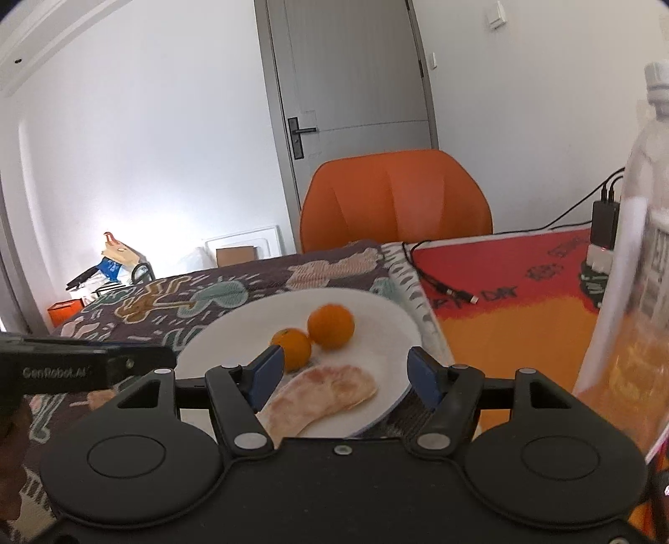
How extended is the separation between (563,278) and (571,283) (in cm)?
1.8

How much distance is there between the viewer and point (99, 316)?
0.445m

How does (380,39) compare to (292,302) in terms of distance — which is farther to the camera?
(380,39)

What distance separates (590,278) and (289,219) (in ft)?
5.196

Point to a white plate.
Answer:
(376,318)

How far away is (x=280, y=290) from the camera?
41.6 cm

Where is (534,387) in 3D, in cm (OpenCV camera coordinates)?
(5.7, 3.3, 7.6)

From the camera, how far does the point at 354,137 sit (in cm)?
157.8

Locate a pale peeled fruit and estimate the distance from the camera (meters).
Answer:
(322, 393), 0.210 meters

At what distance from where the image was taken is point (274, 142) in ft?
5.138

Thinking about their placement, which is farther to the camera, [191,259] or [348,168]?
[191,259]

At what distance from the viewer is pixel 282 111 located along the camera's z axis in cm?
150.3

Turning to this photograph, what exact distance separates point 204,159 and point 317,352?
66.46 inches

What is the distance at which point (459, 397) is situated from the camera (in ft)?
0.243

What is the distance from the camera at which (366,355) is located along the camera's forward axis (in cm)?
25.5

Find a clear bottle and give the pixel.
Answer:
[640,251]

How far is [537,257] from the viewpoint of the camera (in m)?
0.414

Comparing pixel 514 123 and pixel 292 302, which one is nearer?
pixel 292 302

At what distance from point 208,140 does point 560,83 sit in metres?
1.685

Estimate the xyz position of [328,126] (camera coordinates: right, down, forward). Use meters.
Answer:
(-0.080, -0.813, 1.548)
